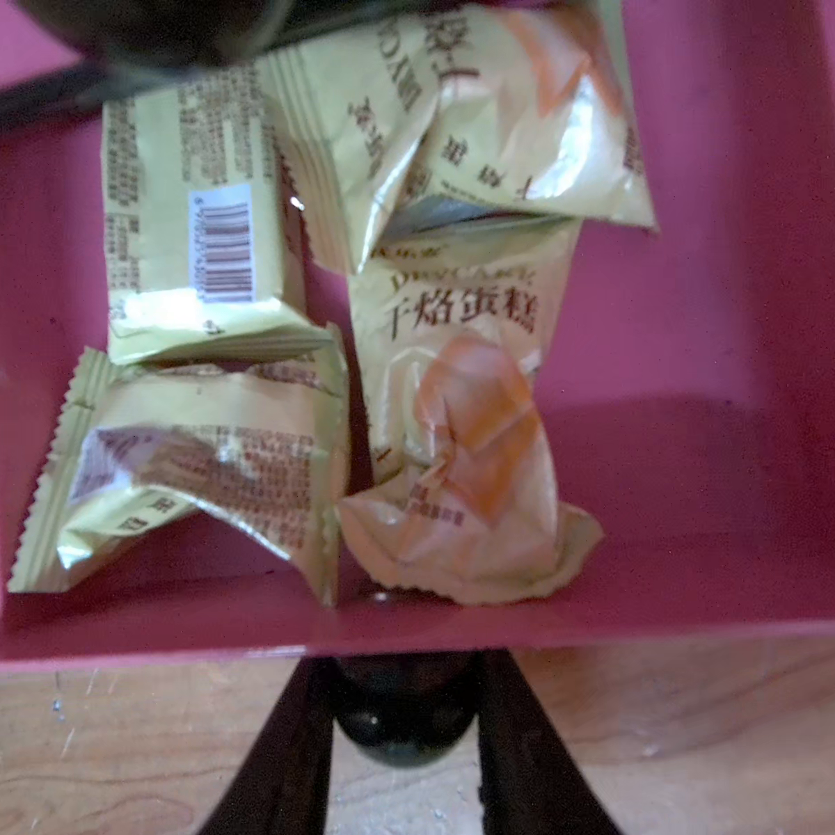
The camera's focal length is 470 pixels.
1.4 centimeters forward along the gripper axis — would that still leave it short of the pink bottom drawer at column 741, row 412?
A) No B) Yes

B

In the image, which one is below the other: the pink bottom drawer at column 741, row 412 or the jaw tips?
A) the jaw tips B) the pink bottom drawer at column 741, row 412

A

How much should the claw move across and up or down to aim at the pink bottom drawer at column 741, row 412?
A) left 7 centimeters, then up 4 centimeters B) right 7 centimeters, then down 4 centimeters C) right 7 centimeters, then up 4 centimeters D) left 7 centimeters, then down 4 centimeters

C

